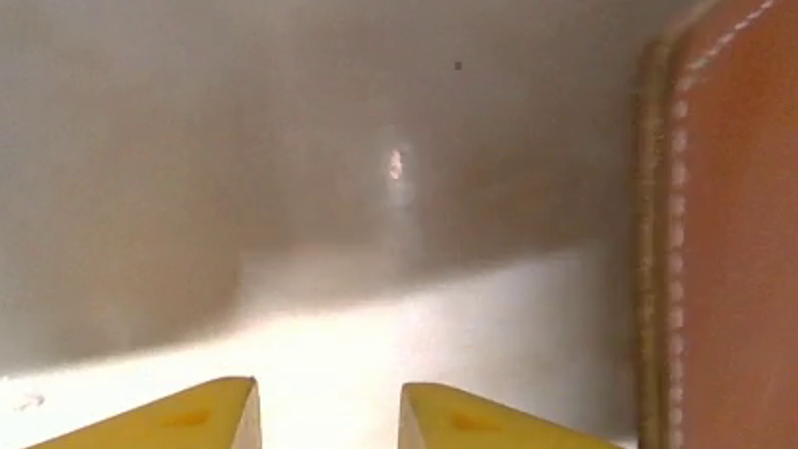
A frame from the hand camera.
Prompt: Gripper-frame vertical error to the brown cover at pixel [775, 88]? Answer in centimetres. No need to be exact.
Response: 4 cm up

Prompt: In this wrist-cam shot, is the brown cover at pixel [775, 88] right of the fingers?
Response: yes

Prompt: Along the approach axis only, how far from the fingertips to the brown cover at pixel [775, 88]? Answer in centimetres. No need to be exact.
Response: approximately 2 cm

